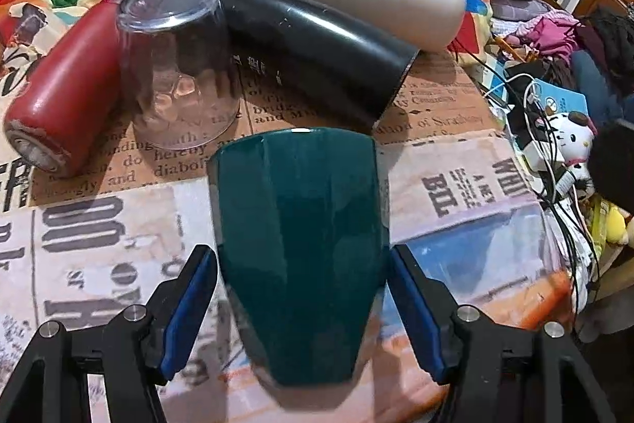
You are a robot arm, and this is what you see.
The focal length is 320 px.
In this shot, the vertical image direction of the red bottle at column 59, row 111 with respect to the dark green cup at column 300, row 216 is up.
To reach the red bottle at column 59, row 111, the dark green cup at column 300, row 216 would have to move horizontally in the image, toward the left.
